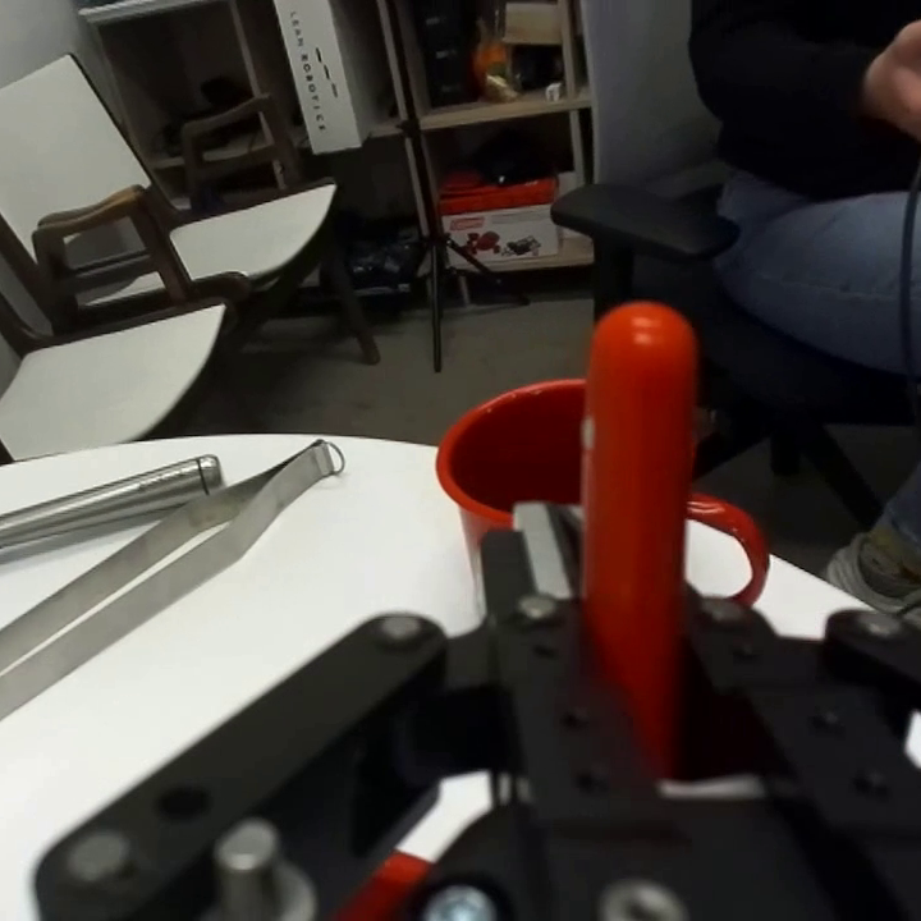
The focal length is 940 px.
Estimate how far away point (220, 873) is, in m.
0.084
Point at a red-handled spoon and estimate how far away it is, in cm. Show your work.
Location: (638, 500)
Opposite edges: (583, 537), (684, 540)
Size in the image = √((684 - 583)² + (540 - 537)²) = 101 px
True size ≈ 1.2 cm
Distance = focal length × true size / size in the image = 940 × 1.2 / 101 = 11.2 cm
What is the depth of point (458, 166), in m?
2.500
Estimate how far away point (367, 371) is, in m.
2.343
